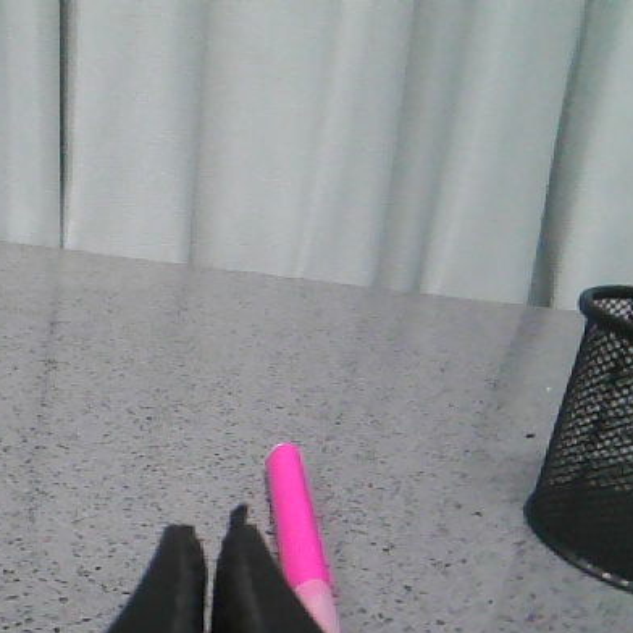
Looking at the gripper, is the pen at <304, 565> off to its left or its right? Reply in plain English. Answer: In this image, the pen at <304, 565> sits on the gripper's right.
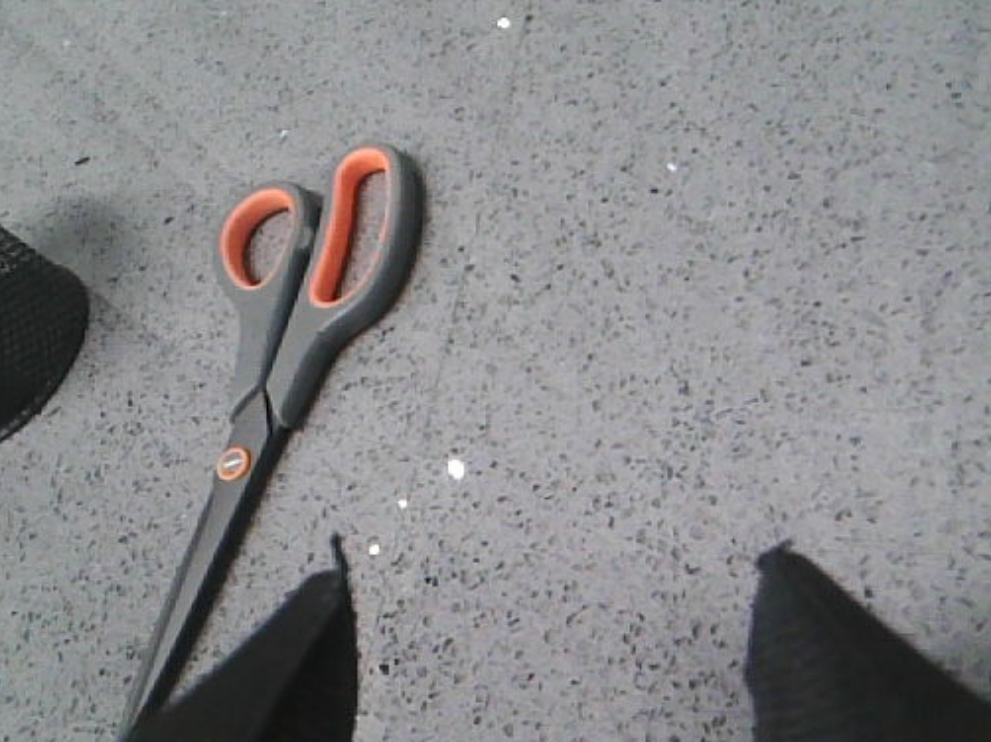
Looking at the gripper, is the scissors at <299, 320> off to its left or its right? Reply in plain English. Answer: In this image, the scissors at <299, 320> sits on the gripper's left.
